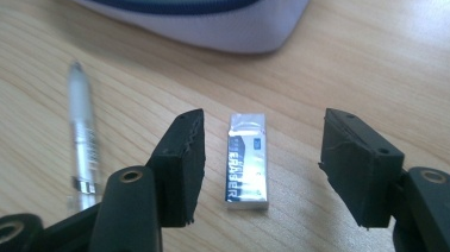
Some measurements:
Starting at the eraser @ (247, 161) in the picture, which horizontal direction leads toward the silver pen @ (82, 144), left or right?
Left
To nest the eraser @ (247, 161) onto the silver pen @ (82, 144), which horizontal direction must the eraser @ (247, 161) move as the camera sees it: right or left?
Left
